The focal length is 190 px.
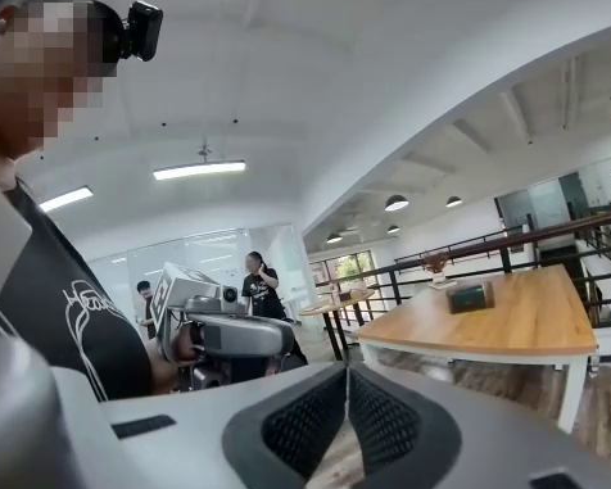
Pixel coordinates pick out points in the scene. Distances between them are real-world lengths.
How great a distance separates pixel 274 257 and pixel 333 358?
2361 mm

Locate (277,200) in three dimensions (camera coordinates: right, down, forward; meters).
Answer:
(-0.598, -0.933, 4.201)

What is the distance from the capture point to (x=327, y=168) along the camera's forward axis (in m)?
3.180

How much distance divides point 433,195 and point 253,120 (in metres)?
6.152

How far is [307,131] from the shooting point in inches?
134.68

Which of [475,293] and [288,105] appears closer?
[475,293]

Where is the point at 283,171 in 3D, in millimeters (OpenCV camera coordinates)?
(-526, -1635, 4322)

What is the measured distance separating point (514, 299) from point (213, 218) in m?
4.188

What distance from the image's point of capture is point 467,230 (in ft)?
17.085

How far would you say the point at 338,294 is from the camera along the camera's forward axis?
215.6 centimetres

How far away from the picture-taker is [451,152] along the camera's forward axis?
426.4 cm

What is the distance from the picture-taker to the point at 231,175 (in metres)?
3.866

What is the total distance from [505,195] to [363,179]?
5436 millimetres

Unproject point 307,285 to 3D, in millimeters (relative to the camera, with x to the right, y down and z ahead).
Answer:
(29, 873, 4090)

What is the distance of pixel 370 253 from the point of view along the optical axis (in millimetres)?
7394

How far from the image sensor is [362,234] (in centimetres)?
706.5

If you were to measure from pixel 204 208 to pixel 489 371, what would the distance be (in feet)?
15.195

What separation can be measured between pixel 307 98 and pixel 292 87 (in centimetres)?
30.9

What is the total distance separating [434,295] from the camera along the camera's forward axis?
3.663ft

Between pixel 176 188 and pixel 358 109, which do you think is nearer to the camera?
pixel 358 109

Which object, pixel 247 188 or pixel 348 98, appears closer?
pixel 348 98

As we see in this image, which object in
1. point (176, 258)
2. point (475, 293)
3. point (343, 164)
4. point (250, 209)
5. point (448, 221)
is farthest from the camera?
point (448, 221)

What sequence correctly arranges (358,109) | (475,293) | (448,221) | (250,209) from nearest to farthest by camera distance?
1. (475,293)
2. (358,109)
3. (250,209)
4. (448,221)
